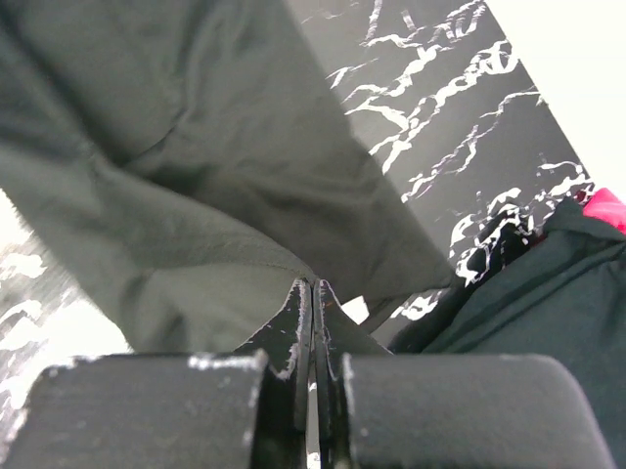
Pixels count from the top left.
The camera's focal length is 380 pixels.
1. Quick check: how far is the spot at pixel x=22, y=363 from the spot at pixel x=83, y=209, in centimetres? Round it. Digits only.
12
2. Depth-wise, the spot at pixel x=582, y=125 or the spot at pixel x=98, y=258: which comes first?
spot at pixel x=98, y=258
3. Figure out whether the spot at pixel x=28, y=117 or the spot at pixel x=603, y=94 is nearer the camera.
spot at pixel x=28, y=117
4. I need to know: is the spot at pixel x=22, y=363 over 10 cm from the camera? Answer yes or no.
Yes.
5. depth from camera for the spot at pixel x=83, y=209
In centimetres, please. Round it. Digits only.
26
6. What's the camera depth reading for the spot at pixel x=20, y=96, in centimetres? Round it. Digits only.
25
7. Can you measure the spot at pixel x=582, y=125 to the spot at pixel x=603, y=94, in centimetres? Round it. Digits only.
3
